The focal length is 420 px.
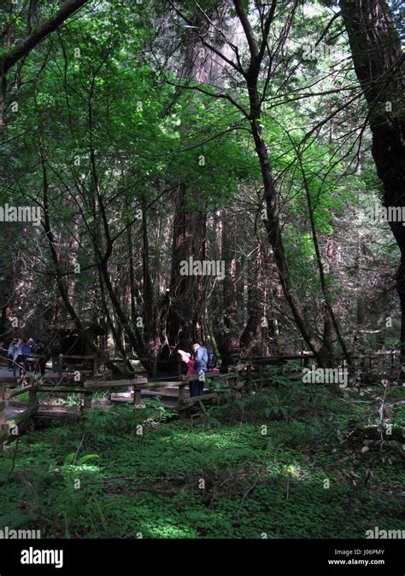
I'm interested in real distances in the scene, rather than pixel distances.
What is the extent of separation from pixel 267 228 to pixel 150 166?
3.43 m

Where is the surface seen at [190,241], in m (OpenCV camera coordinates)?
(-0.40, -1.63, 14.73)

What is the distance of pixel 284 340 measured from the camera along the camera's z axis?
22.4m

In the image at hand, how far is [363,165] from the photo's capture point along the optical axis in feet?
64.0

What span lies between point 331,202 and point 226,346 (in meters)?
6.75

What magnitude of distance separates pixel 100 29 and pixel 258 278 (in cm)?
981

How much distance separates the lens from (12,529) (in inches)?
168

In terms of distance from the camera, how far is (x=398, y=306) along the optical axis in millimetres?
17031

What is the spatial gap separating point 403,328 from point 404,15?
6.22 metres

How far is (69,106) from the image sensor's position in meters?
10.2

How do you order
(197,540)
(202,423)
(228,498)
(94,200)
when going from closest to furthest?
(197,540) < (228,498) < (202,423) < (94,200)

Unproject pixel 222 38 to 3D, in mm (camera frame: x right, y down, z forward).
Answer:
(483, -6003, 10203)

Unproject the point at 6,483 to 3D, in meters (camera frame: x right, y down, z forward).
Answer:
(-2.56, 2.56, 5.54)

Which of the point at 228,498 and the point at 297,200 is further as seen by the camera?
the point at 297,200

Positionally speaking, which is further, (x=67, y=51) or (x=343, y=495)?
(x=67, y=51)

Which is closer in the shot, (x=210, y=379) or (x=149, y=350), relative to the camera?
(x=210, y=379)

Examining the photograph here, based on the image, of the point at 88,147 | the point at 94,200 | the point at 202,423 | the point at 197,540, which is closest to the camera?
the point at 197,540

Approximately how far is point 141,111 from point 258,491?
9.32m

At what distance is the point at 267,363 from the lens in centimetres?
1409

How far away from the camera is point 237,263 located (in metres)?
20.3

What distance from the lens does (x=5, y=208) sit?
40.1ft

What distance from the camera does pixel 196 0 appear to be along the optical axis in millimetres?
7715

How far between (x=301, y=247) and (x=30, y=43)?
13550 mm
